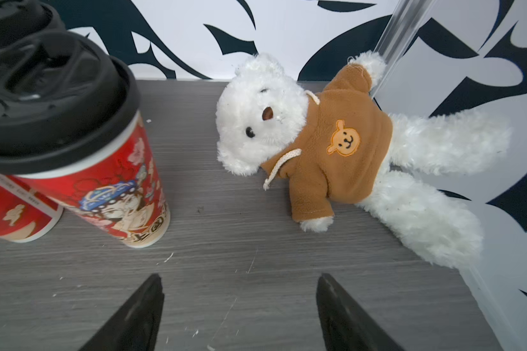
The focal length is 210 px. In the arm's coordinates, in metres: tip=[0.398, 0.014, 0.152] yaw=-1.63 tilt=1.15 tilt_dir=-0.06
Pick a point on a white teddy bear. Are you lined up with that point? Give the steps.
White teddy bear: at (326, 140)
Going straight down, the gripper lands at: (241, 320)
Gap right in the image ~ 0.091 m
Gap up in the image ~ 0.150 m
Image right, in the arm's axes = (cos(yaw), sin(yaw)) = (cos(-1.63), sin(-1.63)) = (-0.059, -0.998)
Image up, in the arm's axes = (-sin(yaw), cos(yaw)) = (0.998, -0.059)
Move = gap right * image right + gap up * image up = 0.091 * (-0.059, -0.998) + 0.150 * (0.998, -0.059) = (0.144, -0.100) m
Goal = tip + move = (0.398, 0.014) + (0.144, -0.100) = (0.542, -0.086) m
Length of the move = sqrt(0.144**2 + (-0.100)**2) = 0.175 m
Lined up (within 0.02 m)? 0.175 >= 0.02, so no
